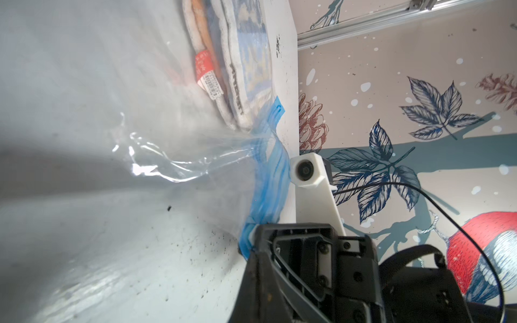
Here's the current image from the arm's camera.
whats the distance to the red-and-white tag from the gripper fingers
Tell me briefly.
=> The straight-line distance between the gripper tips and the red-and-white tag is 14.2 centimeters.
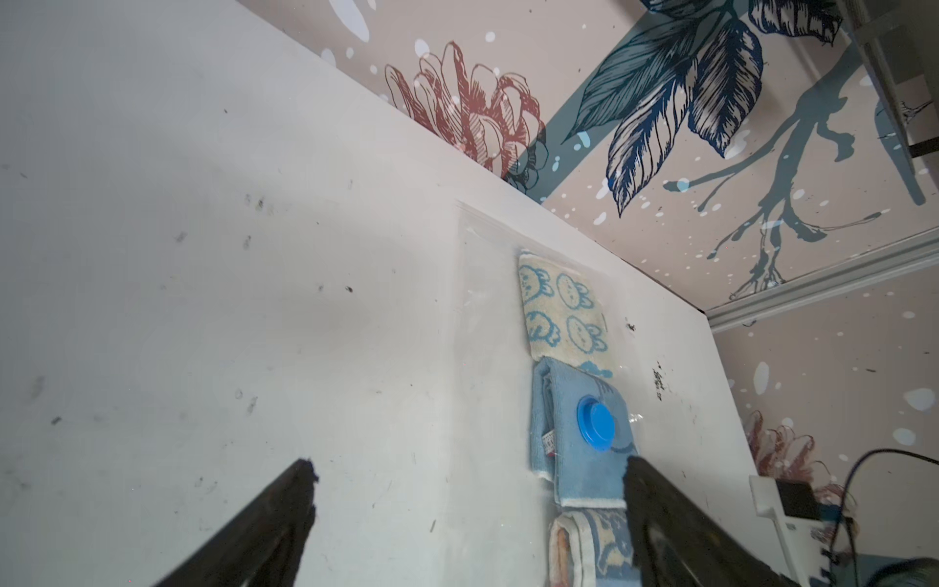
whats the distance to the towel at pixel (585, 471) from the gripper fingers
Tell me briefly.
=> The straight-line distance between the gripper tips and the towel at pixel (585, 471) is 28.8 centimeters.
